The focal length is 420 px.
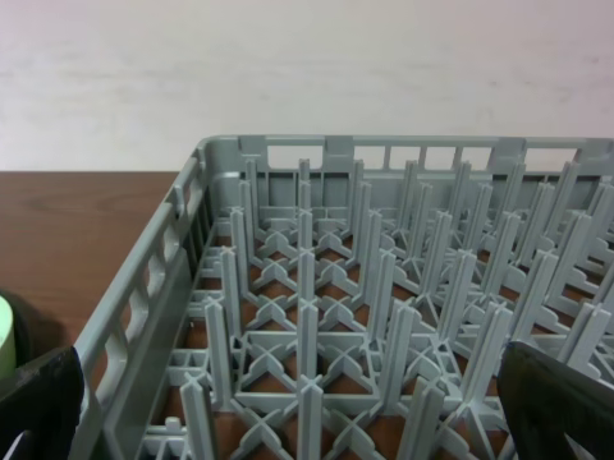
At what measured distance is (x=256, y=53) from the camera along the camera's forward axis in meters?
0.522

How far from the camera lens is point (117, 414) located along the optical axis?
0.683 ft

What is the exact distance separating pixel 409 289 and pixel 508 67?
0.347 meters

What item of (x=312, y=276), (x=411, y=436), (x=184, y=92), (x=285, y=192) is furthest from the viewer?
(x=184, y=92)

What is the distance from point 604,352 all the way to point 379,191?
24.6cm

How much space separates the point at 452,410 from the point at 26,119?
2.061 ft

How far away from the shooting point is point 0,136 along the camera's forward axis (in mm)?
570

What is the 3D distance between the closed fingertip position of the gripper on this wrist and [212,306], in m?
0.141

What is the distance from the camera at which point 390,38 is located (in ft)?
1.695

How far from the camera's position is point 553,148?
0.500 metres

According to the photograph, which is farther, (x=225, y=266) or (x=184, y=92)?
(x=184, y=92)

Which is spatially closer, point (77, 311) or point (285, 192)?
point (77, 311)

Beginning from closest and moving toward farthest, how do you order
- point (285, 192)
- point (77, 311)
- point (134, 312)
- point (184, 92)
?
1. point (134, 312)
2. point (77, 311)
3. point (285, 192)
4. point (184, 92)

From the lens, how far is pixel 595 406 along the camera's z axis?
6.8 centimetres

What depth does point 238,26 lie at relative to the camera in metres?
0.508

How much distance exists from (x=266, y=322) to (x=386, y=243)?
6.06 inches

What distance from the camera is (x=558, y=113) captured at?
0.563 metres

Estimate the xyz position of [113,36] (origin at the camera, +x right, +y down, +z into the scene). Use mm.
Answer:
(-245, -246, 510)

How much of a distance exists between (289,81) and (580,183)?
36.4cm

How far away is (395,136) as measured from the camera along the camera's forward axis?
444mm

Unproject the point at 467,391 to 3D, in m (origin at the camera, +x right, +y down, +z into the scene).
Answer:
(0.100, 0.101, 0.264)

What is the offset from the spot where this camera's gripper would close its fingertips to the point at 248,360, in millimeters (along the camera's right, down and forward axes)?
(-38, 60, 204)

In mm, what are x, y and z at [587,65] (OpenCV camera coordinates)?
(354, -208, 535)

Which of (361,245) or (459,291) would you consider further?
(361,245)

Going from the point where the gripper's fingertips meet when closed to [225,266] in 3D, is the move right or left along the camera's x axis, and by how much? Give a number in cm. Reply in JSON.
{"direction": "left", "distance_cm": 5.0}

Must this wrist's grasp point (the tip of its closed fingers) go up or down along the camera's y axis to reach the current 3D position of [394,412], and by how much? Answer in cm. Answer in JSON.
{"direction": "down", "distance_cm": 8.3}

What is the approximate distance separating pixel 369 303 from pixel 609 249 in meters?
0.273
